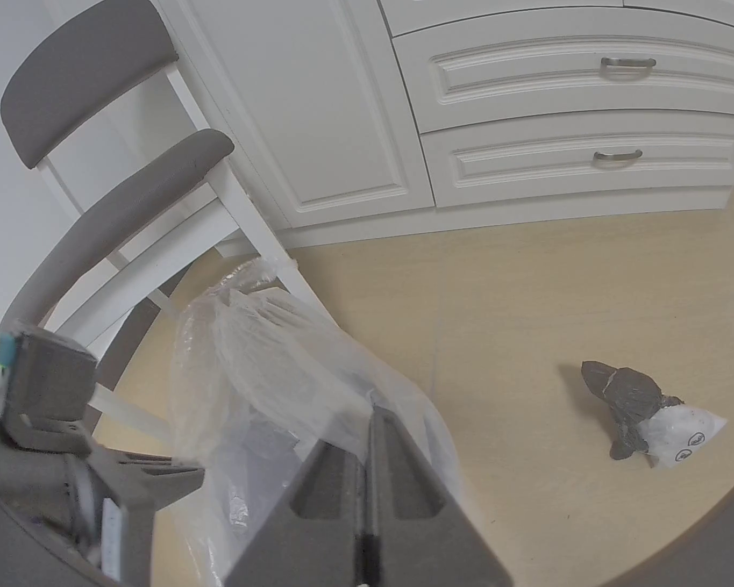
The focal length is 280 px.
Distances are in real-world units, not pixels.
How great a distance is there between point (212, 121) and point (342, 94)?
1.071 feet

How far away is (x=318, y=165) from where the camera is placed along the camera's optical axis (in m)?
0.580

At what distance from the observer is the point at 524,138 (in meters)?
0.436

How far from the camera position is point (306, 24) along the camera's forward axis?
0.342 m

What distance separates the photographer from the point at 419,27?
0.322 metres

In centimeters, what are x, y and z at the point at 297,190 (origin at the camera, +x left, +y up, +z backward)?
(17.1, 25.4, -64.8)

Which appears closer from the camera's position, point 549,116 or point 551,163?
point 549,116

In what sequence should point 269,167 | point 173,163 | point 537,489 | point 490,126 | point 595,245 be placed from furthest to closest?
1. point 269,167
2. point 595,245
3. point 490,126
4. point 537,489
5. point 173,163

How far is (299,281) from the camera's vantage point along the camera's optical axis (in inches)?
13.81

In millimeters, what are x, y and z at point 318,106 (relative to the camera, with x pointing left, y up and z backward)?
(93, 361, -467)

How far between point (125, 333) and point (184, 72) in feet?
2.854

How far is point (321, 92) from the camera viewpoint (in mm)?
444

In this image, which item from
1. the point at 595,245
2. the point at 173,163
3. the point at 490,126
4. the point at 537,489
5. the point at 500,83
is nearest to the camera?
the point at 173,163

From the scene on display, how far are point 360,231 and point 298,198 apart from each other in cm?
18.7

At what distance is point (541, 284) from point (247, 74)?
2.350ft

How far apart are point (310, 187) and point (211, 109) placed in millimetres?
300

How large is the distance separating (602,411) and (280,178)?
0.784 metres

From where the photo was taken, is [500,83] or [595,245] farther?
[595,245]

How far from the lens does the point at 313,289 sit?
70.6 centimetres

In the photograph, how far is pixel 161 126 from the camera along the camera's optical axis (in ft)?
1.763

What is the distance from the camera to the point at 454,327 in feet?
1.670

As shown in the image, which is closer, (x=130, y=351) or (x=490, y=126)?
(x=490, y=126)

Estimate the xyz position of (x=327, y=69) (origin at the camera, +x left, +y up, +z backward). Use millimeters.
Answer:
(70, 399, -405)
